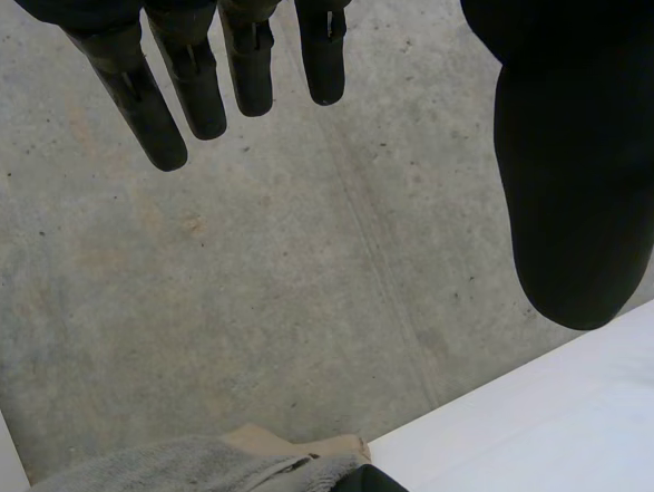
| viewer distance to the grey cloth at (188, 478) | 33 cm |
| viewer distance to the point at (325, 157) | 70 cm |
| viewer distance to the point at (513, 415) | 57 cm |
